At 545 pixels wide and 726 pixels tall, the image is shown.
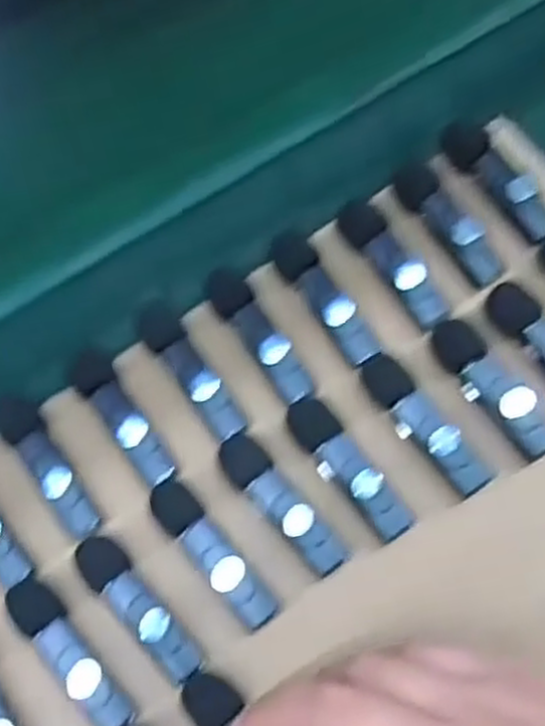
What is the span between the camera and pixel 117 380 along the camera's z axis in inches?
12.52

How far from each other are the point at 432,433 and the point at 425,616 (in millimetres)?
69

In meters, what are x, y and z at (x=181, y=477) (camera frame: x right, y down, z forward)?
(-0.036, 0.045, 0.308)

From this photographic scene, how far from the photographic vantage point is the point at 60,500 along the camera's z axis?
293mm

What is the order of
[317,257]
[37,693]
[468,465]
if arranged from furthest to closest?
1. [317,257]
2. [468,465]
3. [37,693]

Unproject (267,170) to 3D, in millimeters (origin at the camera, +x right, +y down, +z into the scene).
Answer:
(-3, -94, 411)

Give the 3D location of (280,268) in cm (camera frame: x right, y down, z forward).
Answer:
(0.3, -3.8, 33.9)

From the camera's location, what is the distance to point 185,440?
12.40 inches

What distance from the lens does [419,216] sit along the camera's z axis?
351mm

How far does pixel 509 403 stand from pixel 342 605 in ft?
0.328

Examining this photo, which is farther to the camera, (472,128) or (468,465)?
(472,128)

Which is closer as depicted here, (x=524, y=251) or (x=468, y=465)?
(x=468, y=465)

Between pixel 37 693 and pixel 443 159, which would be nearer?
pixel 37 693

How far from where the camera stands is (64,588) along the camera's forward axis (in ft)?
0.925

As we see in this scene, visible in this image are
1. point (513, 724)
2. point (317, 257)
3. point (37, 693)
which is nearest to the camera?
point (513, 724)

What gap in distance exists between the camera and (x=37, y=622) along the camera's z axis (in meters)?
0.276

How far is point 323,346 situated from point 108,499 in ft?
0.355

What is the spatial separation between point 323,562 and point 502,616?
0.069 metres

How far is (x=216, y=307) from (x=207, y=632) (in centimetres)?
13.1

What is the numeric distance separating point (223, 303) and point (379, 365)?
0.068m

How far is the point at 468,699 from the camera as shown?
22.3cm

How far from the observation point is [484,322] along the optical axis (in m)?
0.331

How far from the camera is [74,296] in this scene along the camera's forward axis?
37.0 centimetres
